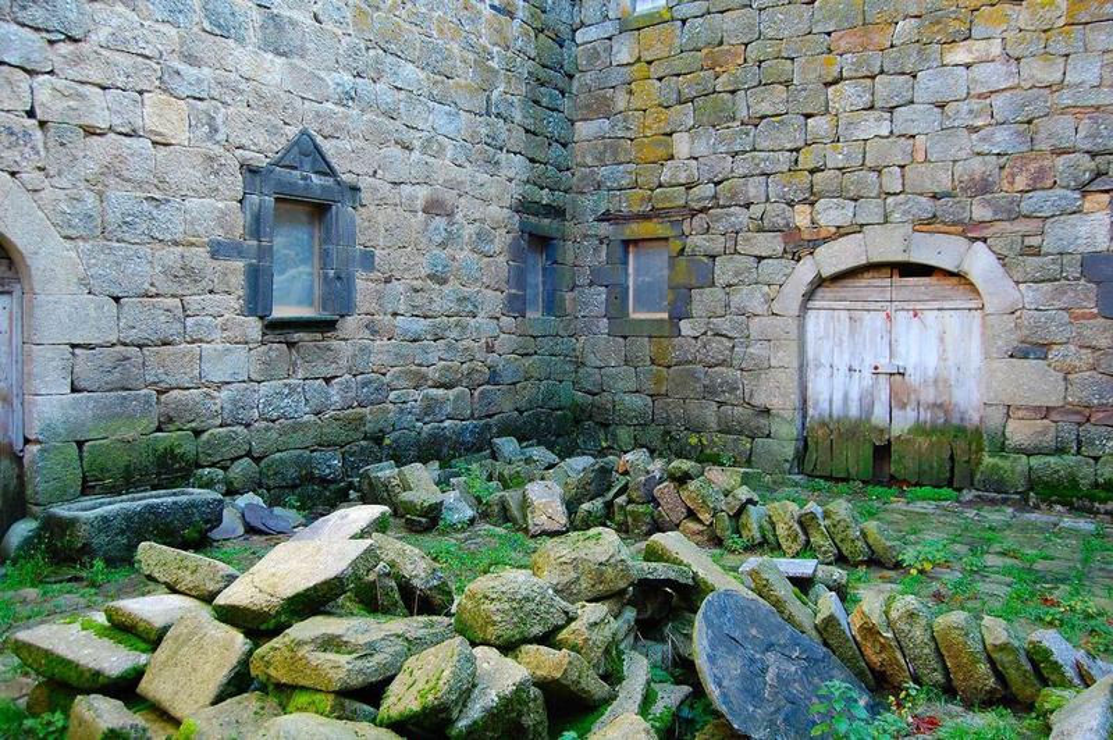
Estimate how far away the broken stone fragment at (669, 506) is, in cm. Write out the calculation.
Endpoints: (660, 484), (680, 523)
Real span ≈ 31.4 cm
Apparent span = √((680 − 660)² + (523 − 484)²) = 44 px
Focal length ≈ 870 px
Distance from the camera = focal length × real span / apparent span = 870 × 31.4 / 44 = 620.9 cm
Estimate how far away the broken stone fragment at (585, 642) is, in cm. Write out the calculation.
Endpoints: (554, 634), (610, 668)
Real span ≈ 25.1 cm
Apparent span = √((610 − 554)² + (668 − 634)²) = 66 px
Distance from the camera = focal length × real span / apparent span = 870 × 25.1 / 66 = 330.9 cm
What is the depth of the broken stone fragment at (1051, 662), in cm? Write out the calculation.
Endpoints: (1034, 631), (1078, 688)
Real span ≈ 29.3 cm
Apparent span = √((1078 − 1034)² + (688 − 631)²) = 72 px
Distance from the camera = focal length × real span / apparent span = 870 × 29.3 / 72 = 354.0 cm
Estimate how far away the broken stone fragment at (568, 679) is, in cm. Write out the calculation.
Endpoints: (510, 656), (613, 690)
Real span ≈ 38.9 cm
Apparent span = √((613 − 510)² + (690 − 656)²) = 108 px
Distance from the camera = focal length × real span / apparent span = 870 × 38.9 / 108 = 313.4 cm
